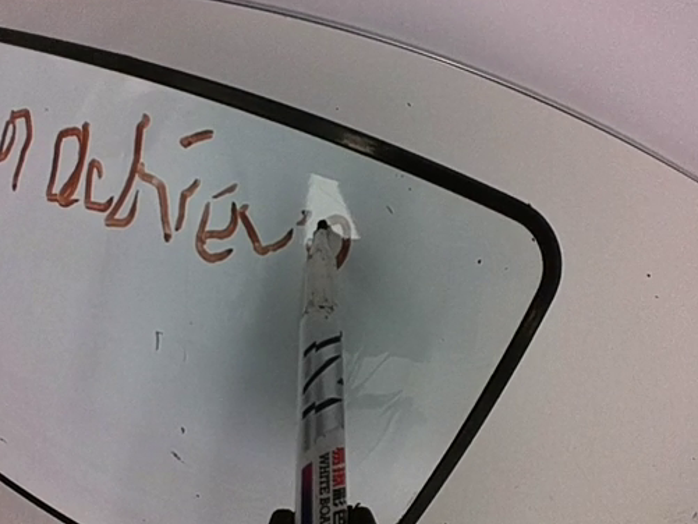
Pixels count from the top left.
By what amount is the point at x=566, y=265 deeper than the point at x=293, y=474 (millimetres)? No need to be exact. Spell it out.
Two hundred ten millimetres
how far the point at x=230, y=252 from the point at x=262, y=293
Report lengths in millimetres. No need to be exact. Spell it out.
Sixteen millimetres
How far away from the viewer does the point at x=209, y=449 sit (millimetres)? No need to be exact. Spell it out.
One hundred sixty-two millimetres
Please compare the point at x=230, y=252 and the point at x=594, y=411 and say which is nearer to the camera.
The point at x=230, y=252
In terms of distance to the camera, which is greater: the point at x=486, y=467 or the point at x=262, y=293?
The point at x=486, y=467
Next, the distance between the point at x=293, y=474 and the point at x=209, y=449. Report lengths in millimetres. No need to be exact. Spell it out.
Thirty-two millimetres
